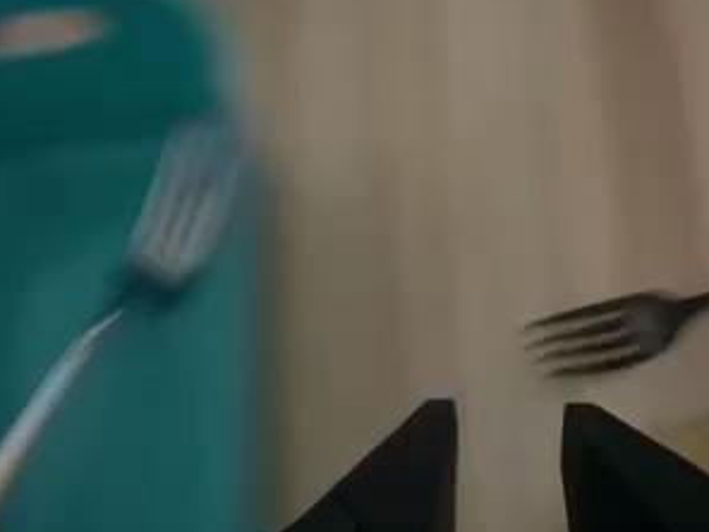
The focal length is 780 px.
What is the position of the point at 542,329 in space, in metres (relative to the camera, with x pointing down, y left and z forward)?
(0.021, -0.062, 0.250)

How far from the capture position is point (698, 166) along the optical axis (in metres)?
0.256

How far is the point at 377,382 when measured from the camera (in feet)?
0.840

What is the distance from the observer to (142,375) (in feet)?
0.890

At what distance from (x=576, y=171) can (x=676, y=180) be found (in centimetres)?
3.4

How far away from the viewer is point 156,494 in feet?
0.843

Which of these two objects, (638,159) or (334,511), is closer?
(334,511)

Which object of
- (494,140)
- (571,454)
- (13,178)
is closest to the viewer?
(571,454)

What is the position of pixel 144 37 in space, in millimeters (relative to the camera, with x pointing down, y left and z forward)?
(-67, 60, 240)

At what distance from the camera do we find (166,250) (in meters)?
0.281

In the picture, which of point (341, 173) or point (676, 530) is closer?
point (676, 530)

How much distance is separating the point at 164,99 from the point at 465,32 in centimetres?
11.1

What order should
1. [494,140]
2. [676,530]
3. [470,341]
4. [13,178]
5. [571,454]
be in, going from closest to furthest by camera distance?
[676,530], [571,454], [470,341], [494,140], [13,178]

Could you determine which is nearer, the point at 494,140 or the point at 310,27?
the point at 494,140

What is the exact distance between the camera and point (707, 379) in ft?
0.765

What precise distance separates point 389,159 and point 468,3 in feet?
0.228

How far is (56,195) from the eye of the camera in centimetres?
29.8

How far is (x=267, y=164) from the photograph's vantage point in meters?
0.290

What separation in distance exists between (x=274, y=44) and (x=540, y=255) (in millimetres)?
132

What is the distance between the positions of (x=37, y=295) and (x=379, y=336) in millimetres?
123

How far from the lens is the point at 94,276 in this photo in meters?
0.286

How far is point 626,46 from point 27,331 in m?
0.235

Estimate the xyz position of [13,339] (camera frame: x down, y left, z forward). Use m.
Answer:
(0.026, 0.117, 0.284)
